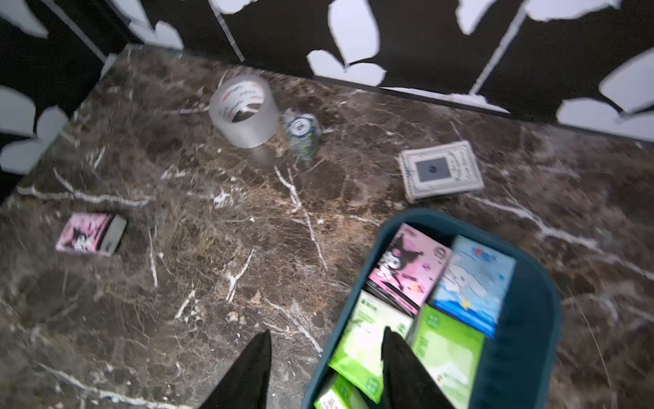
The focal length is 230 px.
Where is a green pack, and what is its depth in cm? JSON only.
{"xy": [355, 362], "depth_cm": 20.8}
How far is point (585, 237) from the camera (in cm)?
27.2
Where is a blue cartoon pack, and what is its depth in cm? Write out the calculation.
Position in the image: (468, 293)
Edge pixels: (460, 320), (490, 248)
Size in the image = √((490 − 460)² + (320 − 248)²) = 78 px
Real size ≈ 7.2 cm
Depth = focal length × real size ÷ size in the image = 230 × 7.2 ÷ 78 = 21.2 cm
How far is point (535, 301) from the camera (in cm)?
21.1
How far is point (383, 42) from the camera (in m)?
0.345
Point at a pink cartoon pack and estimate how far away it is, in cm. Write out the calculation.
Position in the image: (403, 278)
Edge pixels: (389, 303), (427, 236)
Size in the image = √((427 − 389)² + (303 − 236)²) = 77 px
Real size ≈ 7.4 cm
Depth = focal length × real size ÷ size in the image = 230 × 7.4 ÷ 77 = 22.1 cm
